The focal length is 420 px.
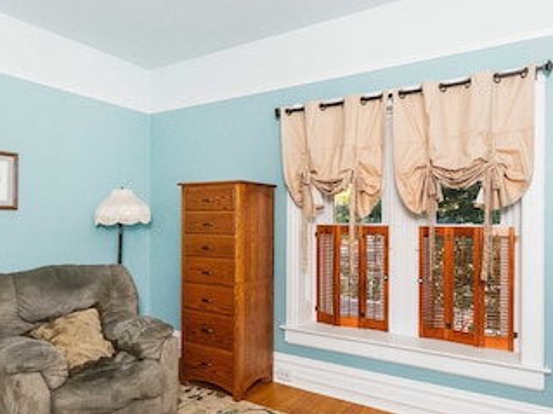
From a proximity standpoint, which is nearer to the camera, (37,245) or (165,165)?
(37,245)

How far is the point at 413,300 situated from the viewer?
2959 millimetres

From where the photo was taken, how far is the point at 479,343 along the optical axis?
2.68 m

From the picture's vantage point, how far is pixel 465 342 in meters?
2.75

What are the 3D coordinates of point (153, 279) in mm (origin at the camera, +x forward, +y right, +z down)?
(4205, -1211, 737)

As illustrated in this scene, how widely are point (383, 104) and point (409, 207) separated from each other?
0.74 metres

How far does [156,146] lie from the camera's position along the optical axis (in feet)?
14.1

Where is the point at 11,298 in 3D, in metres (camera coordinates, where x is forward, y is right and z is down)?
(2.64, -1.64, 0.58)

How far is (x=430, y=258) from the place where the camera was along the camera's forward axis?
9.34 feet

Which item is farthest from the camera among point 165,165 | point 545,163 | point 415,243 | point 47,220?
point 165,165

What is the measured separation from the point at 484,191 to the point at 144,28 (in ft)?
9.20

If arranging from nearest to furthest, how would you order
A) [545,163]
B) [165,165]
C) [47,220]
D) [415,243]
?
[545,163]
[415,243]
[47,220]
[165,165]

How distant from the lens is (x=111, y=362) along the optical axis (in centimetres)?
263

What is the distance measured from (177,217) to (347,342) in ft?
6.58

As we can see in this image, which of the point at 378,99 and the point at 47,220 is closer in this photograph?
the point at 378,99

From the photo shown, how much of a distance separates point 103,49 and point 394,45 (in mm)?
2546

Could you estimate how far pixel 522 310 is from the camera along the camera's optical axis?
2.46 metres

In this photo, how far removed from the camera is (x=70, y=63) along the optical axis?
3.72 metres

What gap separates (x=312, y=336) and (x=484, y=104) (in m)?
1.99

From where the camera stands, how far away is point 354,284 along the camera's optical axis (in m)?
3.22

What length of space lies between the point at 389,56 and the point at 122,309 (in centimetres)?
260

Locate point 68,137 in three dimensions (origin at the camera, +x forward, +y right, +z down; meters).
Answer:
(3.67, -1.75, -0.57)
